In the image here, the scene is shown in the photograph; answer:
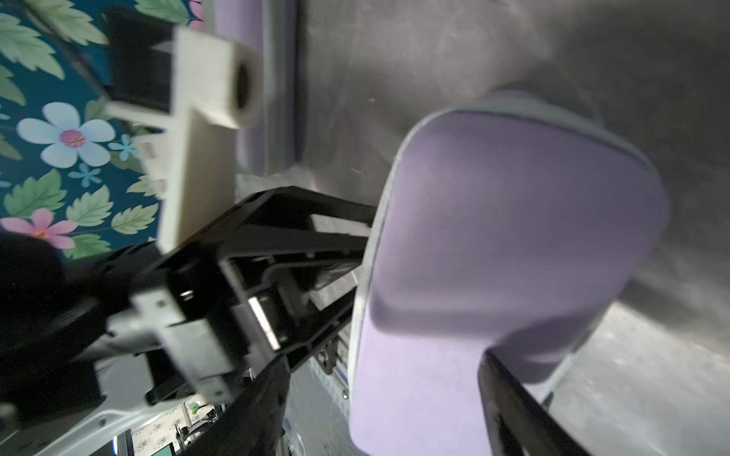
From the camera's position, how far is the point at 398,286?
8.8 centimetres

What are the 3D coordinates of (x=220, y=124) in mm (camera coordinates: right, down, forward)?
(-64, -38, 105)

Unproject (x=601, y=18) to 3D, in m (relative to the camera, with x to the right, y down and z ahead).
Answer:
(0.077, -0.065, 0.087)

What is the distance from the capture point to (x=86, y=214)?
1.361ft

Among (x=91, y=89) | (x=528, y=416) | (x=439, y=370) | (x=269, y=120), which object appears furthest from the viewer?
(x=91, y=89)

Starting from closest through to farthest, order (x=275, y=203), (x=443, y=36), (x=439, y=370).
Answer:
1. (x=439, y=370)
2. (x=443, y=36)
3. (x=275, y=203)

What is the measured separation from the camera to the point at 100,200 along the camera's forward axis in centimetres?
41.9

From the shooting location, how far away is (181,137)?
10.0 centimetres

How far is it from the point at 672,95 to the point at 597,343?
93mm

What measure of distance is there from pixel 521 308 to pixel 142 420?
1.218 feet

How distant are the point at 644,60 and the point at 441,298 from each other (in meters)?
0.098

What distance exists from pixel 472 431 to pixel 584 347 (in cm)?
6.3

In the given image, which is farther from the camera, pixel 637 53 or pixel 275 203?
pixel 275 203

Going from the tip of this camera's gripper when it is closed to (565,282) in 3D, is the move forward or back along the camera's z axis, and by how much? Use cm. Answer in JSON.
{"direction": "back", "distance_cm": 1.9}

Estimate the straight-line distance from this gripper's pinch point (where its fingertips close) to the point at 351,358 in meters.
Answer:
0.017

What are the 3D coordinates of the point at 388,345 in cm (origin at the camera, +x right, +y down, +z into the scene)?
(0.4, 4.4, 9.7)

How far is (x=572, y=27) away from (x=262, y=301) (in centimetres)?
15.8

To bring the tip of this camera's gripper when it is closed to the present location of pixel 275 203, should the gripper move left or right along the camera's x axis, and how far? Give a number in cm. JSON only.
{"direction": "left", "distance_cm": 5.9}

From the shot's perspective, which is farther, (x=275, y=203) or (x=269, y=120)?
(x=269, y=120)

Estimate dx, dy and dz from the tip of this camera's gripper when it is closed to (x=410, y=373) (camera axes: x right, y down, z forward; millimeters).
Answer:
(12, 5, 5)

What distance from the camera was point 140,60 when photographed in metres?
0.096

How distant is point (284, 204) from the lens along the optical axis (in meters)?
0.152

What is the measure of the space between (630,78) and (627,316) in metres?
0.084

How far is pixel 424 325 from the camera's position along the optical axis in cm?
9.1

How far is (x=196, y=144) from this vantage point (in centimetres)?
10.5

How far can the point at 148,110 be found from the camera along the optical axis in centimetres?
9.9

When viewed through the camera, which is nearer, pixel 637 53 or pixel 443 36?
pixel 637 53
